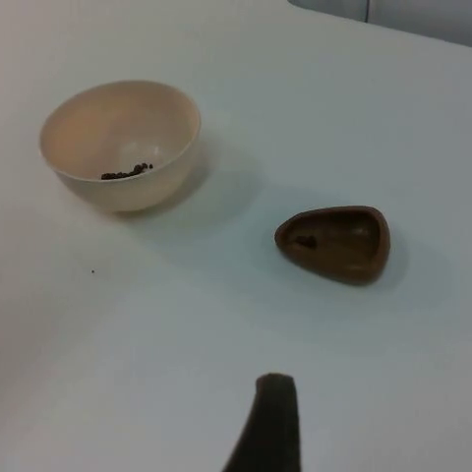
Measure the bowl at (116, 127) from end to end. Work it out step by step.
True span: about 13.8 cm
Edges: (40, 146), (195, 146)
Apparent span = 195 - 40 = 155 px
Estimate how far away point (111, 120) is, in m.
0.601
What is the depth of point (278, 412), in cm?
9.9
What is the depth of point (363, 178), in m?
0.575
